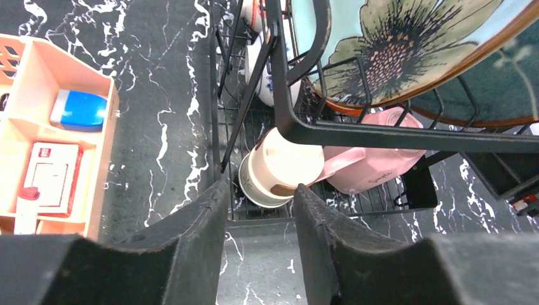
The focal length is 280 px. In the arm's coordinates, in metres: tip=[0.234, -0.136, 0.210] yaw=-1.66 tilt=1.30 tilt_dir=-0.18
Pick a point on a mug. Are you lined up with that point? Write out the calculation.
Mug: at (264, 89)
Going straight down, the gripper lands at: (211, 233)
Error right in the picture ≈ 0.047 m
Error up in the picture ≈ 0.177 m
Picture right, in the arm's axes = (cos(yaw), sin(yaw)) = (cos(-1.66), sin(-1.66)) = (-0.089, -0.996)
Picture up, in the arm's axes = (-sin(yaw), cos(yaw)) = (0.996, -0.089)
Move = error right * picture right + error up * picture up = 0.047 * (-0.089, -0.996) + 0.177 * (0.996, -0.089) = (0.172, -0.063) m
New position = tip + move = (0.234, -0.136) + (0.172, -0.063) = (0.406, -0.199) m
Length of the move = sqrt(0.172^2 + (-0.063)^2) = 0.183 m
Lined up (within 0.02 m)? 0.183 >= 0.02, so no
